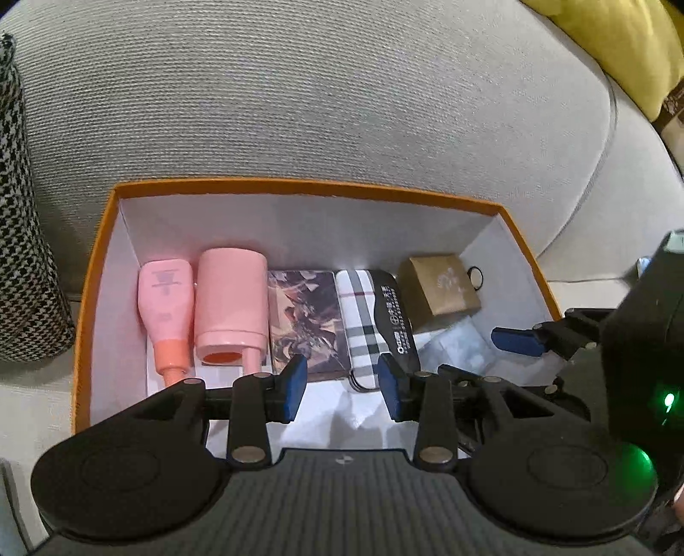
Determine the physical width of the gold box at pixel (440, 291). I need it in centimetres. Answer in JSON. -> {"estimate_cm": 6.7}
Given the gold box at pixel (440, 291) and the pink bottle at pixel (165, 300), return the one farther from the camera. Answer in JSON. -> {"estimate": "gold box"}
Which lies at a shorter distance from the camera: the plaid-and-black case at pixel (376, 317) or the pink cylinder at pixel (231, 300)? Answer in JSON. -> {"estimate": "pink cylinder"}
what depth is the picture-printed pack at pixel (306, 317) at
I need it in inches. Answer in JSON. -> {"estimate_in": 9.5}
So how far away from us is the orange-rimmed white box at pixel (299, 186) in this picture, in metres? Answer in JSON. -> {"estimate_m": 0.192}
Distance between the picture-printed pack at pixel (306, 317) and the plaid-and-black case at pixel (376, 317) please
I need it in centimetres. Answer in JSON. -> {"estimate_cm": 5.8}
